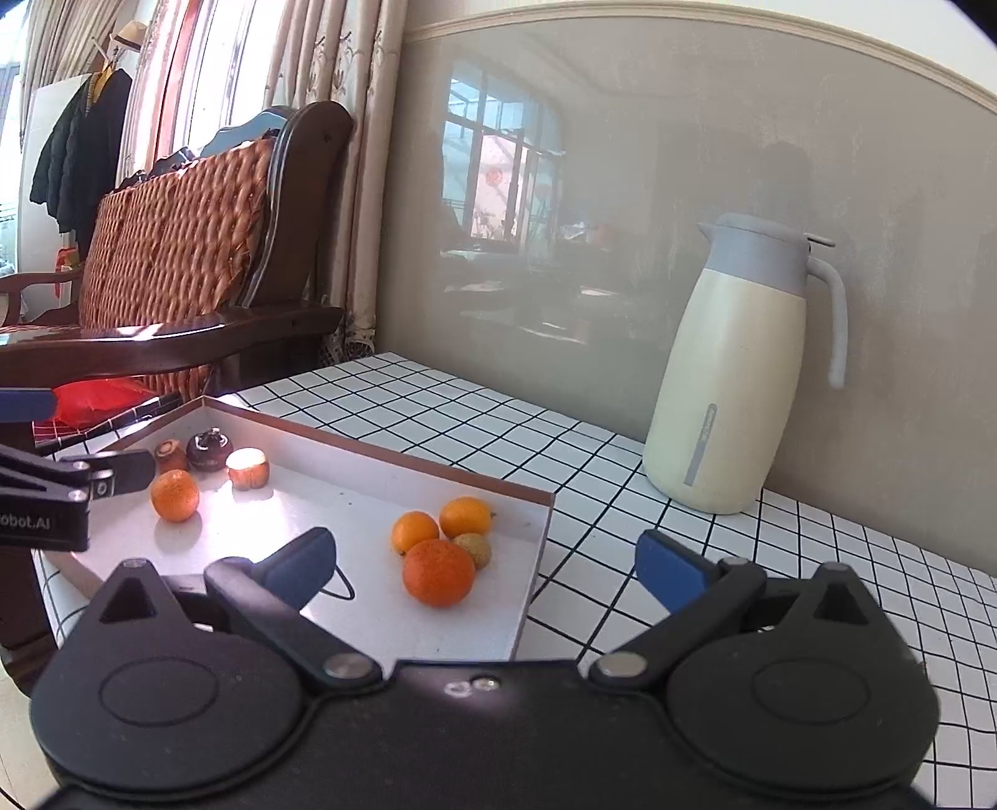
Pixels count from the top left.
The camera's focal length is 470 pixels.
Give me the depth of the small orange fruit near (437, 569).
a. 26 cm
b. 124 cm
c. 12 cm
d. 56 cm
a.
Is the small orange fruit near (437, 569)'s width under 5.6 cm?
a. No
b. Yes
b.
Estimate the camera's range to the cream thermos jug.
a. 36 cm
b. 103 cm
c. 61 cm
a.
